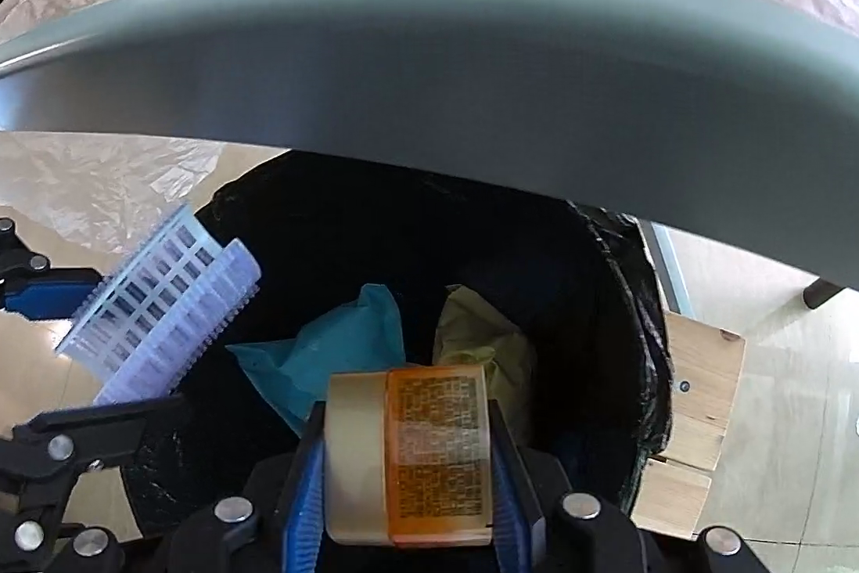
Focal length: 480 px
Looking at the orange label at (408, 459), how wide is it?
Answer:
Just about 2.1 cm.
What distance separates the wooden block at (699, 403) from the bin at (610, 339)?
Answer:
About 25.5 cm.
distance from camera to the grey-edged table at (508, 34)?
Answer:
About 4.4 cm.
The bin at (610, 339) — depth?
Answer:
Close to 17.2 cm.
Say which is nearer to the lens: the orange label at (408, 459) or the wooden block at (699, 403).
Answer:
The closer one is the orange label.
